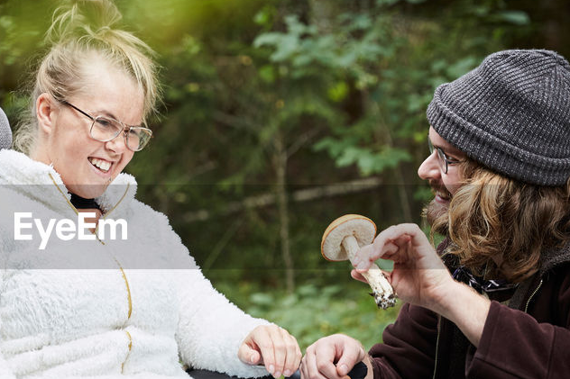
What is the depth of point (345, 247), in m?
1.95
